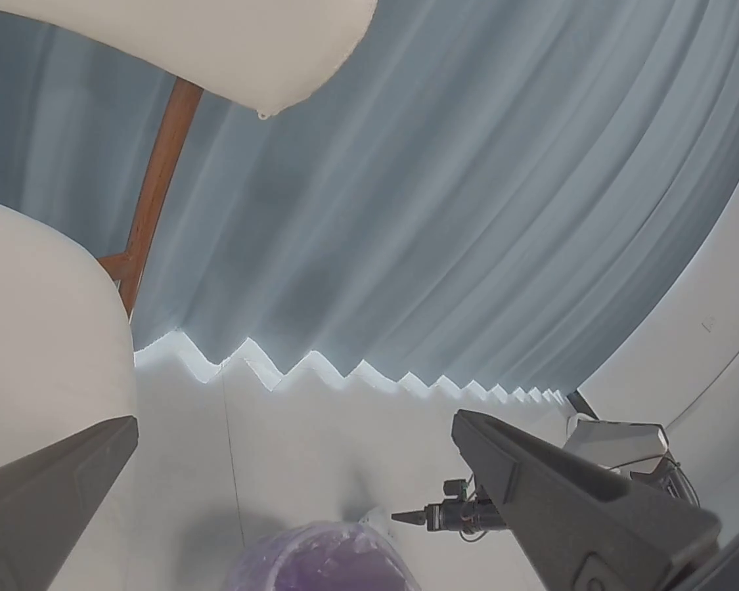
pixel [293, 383] range from camera = 91.4 cm
pixel [169, 339] or pixel [40, 118] nearer camera = Pixel [40, 118]
pixel [468, 188] observed depth = 75.2 cm
farther from lens, pixel [253, 22] or pixel [374, 538] = Pixel [374, 538]
camera-to-pixel [238, 534] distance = 53.1 cm
